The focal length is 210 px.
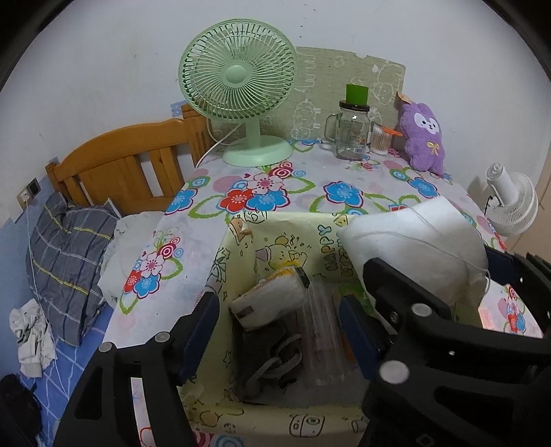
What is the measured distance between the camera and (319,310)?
0.609 ft

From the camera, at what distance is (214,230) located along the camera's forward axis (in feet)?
1.01

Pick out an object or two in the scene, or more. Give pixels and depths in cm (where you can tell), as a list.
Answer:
- pale yellow cartoon-print fabric bin (240, 240): 16.9 cm
- purple plush (423, 137): 40.8 cm
- wooden headboard (120, 165): 57.9 cm
- glass jar mug (351, 134)
- small cotton-swab jar (380, 141): 47.8 cm
- cartoon tissue pack (271, 299): 13.5 cm

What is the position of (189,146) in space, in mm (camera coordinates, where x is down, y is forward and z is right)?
(-277, 543, -260)

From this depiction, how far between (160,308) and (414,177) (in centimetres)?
56.5

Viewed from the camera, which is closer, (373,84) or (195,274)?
(195,274)

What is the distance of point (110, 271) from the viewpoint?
35.6 centimetres

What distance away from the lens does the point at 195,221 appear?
0.32 meters

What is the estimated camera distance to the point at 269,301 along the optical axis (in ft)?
0.45

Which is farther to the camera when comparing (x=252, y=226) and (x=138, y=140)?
(x=138, y=140)

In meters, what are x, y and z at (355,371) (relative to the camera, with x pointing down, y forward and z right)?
(0.118, 0.154, 0.069)

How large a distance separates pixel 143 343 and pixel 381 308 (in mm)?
237

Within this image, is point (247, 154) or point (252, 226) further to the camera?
point (247, 154)

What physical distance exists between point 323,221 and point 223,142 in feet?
1.74

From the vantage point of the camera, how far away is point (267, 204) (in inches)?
13.60

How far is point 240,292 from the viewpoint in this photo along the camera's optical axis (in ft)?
0.54

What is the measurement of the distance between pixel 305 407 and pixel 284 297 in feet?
0.35

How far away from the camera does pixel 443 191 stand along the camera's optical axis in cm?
38.4
